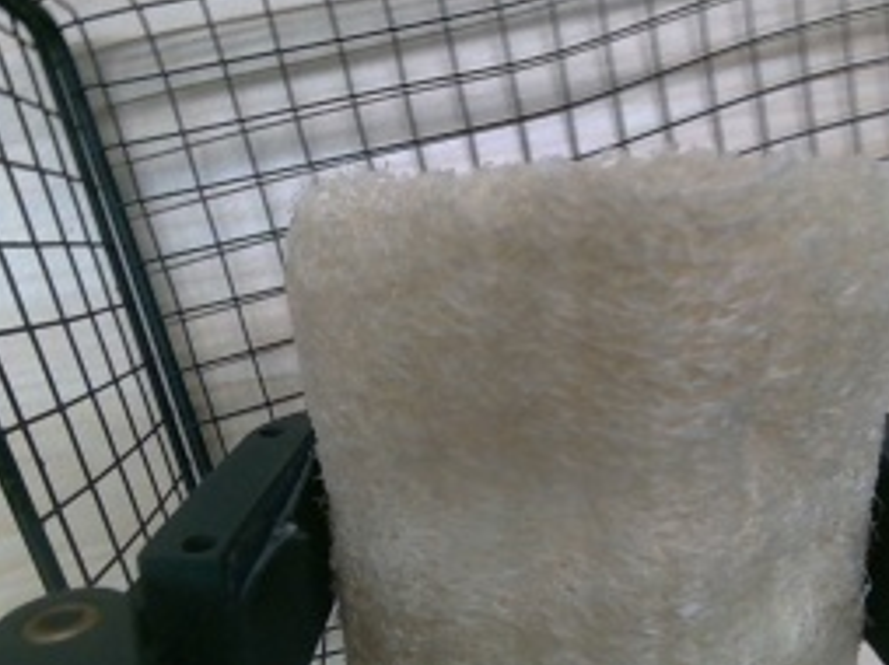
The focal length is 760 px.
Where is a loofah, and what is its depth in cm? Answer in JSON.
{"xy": [600, 330], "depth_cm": 6.0}
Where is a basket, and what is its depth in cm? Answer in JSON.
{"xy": [96, 131], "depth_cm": 16.5}
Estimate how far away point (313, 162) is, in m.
0.178
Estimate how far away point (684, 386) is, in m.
0.062
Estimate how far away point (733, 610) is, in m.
0.071
